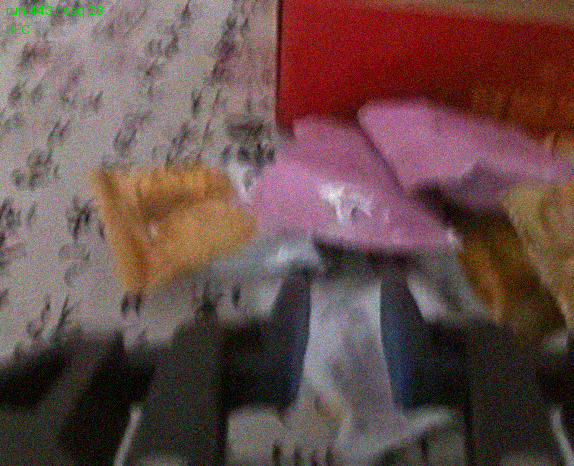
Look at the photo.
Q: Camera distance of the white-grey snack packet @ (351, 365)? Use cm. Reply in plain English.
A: The camera is separated from the white-grey snack packet @ (351, 365) by 18.9 cm.
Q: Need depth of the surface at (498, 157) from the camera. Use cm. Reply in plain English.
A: From where the picture was taken, the surface at (498, 157) is about 20.5 cm away.
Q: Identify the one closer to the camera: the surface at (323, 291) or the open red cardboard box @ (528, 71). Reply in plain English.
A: Of the surface at (323, 291) and the open red cardboard box @ (528, 71), the lower depth value goes to the surface at (323, 291).
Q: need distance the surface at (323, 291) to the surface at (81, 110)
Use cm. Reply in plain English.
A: distance from the surface at (323, 291) to the surface at (81, 110) is roughly 16.2 cm
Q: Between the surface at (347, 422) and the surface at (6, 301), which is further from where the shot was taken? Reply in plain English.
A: Depth comparison of the surface at (6, 301) and the surface at (347, 422): the farther is the surface at (6, 301).
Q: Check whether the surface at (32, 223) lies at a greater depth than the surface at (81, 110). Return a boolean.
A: false
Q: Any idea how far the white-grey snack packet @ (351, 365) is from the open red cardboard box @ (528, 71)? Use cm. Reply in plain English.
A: As the crow flies, the white-grey snack packet @ (351, 365) to the open red cardboard box @ (528, 71) is 15.6 cm.
